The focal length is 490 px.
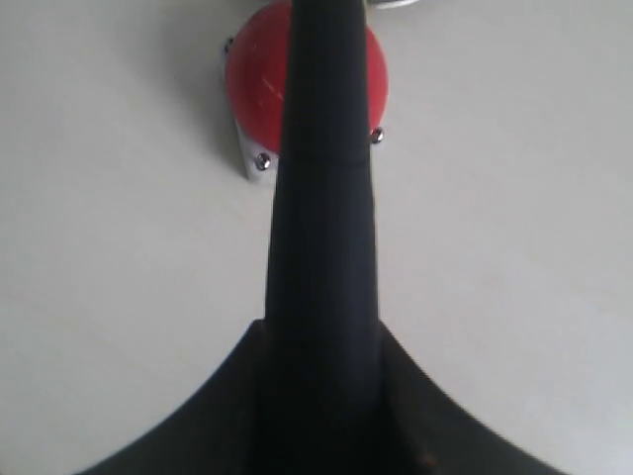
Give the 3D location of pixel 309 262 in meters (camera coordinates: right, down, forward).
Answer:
(-0.001, 0.008, 0.087)

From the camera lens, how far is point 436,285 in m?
0.30

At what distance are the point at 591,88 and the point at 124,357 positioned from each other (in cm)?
35.4

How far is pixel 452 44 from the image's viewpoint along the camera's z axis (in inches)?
13.33

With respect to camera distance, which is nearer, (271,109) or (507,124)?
(271,109)

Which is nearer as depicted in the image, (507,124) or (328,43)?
(328,43)

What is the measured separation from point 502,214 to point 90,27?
0.29 m

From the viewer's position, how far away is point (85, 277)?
275mm

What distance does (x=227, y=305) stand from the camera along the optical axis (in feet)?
0.93

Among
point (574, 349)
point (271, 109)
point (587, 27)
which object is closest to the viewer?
point (271, 109)

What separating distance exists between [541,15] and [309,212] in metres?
0.34

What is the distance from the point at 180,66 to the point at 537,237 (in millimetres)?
254

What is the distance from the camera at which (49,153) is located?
0.937 ft

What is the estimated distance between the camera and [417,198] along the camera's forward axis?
0.31m

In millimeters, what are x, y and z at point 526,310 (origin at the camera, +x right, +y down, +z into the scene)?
(134, 58, 310)

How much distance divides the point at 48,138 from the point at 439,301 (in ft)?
0.83

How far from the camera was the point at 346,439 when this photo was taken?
0.07 m

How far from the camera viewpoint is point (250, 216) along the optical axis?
296mm

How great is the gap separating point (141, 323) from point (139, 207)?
67 mm

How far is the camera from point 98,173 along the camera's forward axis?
287 mm

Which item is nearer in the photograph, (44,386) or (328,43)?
(328,43)

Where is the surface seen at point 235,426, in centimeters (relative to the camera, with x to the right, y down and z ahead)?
(-1.1, 3.0, 7.1)

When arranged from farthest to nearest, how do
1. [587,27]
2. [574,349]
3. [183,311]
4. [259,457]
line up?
[587,27], [574,349], [183,311], [259,457]
